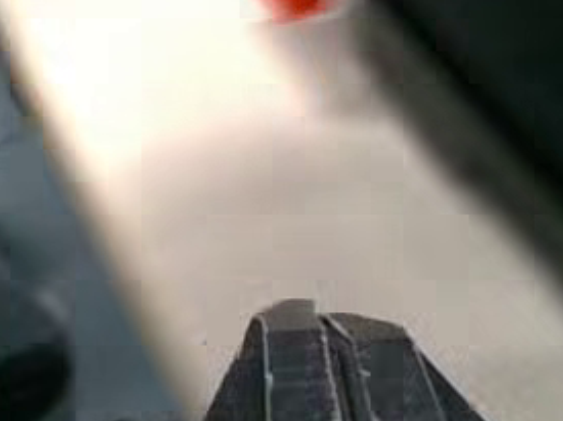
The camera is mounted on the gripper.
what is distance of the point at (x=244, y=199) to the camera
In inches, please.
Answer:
6.4 in
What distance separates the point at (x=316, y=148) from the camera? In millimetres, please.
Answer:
168 mm
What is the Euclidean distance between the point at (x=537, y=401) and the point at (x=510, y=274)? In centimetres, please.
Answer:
2.5 cm
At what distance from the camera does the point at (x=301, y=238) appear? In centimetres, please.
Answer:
15.8 cm
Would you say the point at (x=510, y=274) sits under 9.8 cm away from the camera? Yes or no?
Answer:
no
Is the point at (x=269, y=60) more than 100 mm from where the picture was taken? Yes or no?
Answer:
yes
